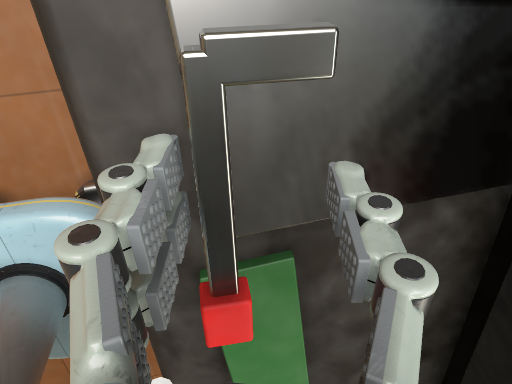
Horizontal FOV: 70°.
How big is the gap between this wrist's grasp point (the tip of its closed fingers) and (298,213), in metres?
0.142

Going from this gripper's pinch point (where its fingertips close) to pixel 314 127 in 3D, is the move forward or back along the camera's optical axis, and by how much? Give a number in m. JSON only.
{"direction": "forward", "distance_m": 0.101}

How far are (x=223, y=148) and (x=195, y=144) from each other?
0.033 ft

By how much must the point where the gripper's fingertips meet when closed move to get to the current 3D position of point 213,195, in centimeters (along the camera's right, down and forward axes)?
(-1.6, 0.1, -0.4)

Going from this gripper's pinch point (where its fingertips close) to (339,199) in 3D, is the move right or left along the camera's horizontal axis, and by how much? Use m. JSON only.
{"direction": "right", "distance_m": 0.029}

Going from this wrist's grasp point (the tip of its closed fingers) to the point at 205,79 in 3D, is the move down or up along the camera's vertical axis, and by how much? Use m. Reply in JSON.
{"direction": "up", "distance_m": 0.036}

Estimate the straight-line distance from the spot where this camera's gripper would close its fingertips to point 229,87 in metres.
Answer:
0.102

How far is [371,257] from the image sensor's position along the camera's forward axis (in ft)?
0.334

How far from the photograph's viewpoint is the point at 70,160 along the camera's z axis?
0.984 meters

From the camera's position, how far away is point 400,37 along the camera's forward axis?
0.738 ft

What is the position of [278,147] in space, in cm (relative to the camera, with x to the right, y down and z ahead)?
(1.5, -3.0, 25.0)

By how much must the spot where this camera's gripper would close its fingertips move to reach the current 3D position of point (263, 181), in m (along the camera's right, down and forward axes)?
(0.006, -0.007, 0.117)

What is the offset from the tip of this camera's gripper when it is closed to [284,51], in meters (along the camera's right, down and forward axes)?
(0.009, -0.045, -0.028)

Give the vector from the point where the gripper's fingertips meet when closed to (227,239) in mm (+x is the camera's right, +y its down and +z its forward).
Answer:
(-12, 20, 9)

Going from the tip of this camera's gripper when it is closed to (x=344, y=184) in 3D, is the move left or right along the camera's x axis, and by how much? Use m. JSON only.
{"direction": "right", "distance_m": 0.032}

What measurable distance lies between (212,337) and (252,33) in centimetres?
13.8

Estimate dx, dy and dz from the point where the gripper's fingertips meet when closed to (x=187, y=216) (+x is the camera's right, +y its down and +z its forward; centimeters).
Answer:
(-2.9, 1.1, 1.1)

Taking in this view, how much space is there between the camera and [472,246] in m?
0.349

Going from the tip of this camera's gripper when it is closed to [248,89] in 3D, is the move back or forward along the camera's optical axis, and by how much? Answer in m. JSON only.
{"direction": "forward", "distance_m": 0.080}
